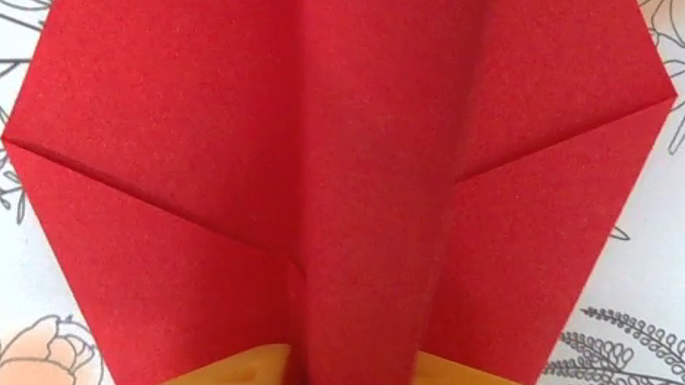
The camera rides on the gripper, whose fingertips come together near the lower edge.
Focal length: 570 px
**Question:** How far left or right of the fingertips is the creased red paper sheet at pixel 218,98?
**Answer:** Left 0.016m.

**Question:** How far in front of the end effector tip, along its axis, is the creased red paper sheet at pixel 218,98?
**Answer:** 0.013m.

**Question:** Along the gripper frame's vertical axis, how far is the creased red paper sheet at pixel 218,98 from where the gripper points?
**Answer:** Up 0.042m.

